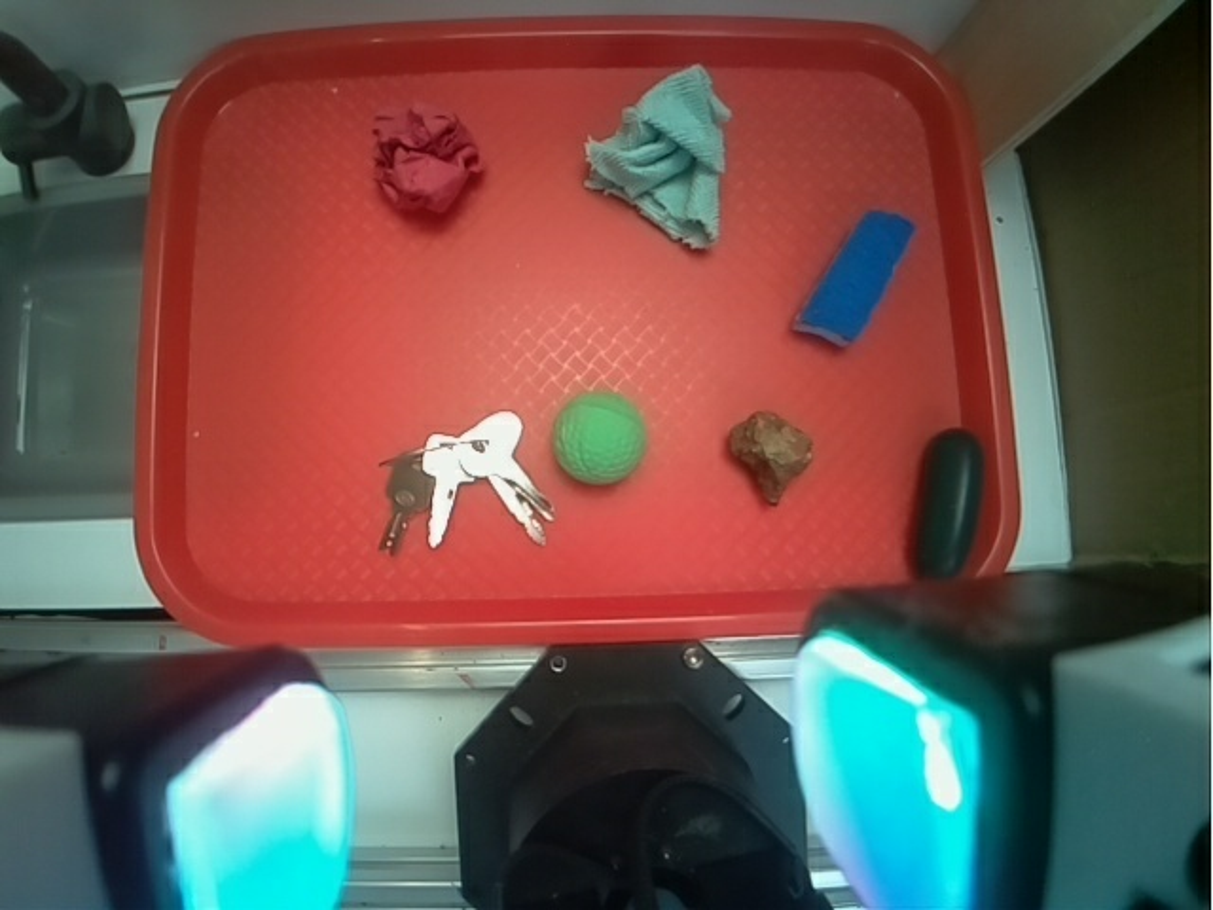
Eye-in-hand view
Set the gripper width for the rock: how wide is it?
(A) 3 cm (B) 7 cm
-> A
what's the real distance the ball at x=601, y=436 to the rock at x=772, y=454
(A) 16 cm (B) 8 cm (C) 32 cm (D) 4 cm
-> B
